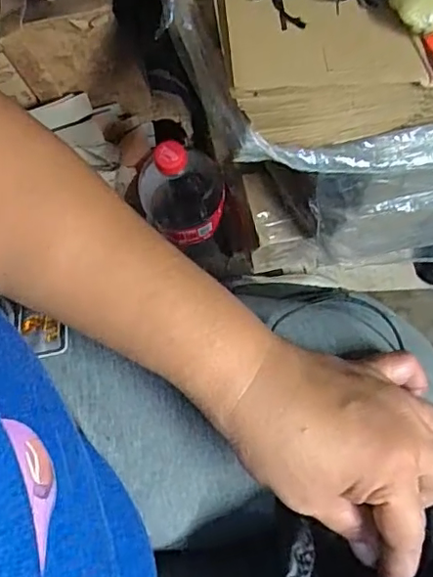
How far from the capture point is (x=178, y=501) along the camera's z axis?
31.7cm

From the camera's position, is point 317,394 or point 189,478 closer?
point 317,394

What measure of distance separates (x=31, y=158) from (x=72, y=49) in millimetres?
294

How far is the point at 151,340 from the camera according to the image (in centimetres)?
25.3

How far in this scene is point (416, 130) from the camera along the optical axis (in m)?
0.378

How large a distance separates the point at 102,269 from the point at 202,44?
0.711ft

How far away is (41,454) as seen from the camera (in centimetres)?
21.0

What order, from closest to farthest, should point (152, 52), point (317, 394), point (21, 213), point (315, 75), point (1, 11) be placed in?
point (21, 213) → point (317, 394) → point (315, 75) → point (1, 11) → point (152, 52)

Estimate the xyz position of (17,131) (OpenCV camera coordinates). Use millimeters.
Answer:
(-94, -74, 250)

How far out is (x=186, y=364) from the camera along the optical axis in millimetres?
255

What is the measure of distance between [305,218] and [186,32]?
23.5cm

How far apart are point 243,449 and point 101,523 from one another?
72mm

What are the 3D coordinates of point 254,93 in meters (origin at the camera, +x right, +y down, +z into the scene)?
(0.025, -0.125, 0.346)

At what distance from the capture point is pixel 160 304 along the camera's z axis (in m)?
0.250

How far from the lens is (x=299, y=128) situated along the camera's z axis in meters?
0.365

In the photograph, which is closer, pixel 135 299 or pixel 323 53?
pixel 135 299

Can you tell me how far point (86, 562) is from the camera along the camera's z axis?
0.672ft

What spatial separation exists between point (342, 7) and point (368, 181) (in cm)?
12.1

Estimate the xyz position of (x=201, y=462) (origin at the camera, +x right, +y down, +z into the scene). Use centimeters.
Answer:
(-0.8, 9.2, 31.1)

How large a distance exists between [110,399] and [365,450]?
5.32 inches

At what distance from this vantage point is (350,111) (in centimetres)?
36.2

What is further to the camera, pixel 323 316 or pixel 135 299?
pixel 323 316

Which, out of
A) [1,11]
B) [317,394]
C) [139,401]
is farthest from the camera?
[1,11]
